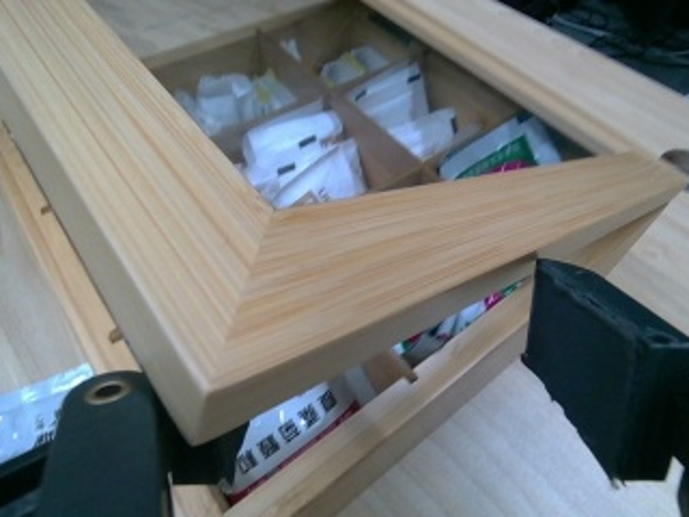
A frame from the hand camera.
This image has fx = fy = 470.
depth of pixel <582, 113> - 8.9 inches.
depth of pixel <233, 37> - 10.5 inches.
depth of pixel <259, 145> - 8.7 inches.
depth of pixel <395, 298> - 3.3 inches.
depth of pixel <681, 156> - 13.2 inches.
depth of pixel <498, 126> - 8.9 inches.
